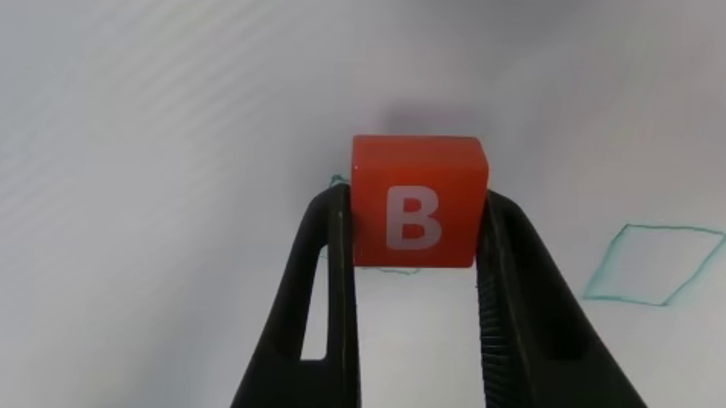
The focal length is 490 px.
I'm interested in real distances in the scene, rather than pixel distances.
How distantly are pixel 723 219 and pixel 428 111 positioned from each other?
123 mm

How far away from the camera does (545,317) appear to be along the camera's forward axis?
8.9 centimetres

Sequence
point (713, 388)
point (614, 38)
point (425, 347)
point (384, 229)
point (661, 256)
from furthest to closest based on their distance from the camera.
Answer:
point (713, 388), point (425, 347), point (661, 256), point (614, 38), point (384, 229)

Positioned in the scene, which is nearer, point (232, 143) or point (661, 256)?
point (232, 143)

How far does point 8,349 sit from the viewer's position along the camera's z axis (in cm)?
21.7

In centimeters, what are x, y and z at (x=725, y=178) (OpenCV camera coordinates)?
(12.8, -0.9, 17.1)

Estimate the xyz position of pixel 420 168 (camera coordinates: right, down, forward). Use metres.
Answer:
(0.013, -0.008, 0.111)

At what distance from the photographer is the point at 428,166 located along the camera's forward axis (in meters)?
0.11

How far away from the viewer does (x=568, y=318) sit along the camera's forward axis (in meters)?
0.09

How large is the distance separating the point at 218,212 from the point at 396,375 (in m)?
0.12

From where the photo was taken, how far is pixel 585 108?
0.16 meters

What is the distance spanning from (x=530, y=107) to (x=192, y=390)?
0.653 ft

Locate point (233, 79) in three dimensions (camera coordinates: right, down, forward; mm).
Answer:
(-39, -37, 150)

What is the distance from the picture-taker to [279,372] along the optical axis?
0.08 metres

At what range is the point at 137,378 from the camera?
0.756 ft

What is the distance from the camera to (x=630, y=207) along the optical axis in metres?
0.18

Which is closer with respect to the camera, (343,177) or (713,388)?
(343,177)

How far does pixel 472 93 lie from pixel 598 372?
0.324 ft

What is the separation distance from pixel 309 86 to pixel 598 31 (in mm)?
86

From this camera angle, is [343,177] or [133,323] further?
[133,323]

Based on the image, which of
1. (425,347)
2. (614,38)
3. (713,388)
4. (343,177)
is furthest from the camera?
(713,388)

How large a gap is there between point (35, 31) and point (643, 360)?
0.27m

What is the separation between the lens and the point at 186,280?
0.642 feet
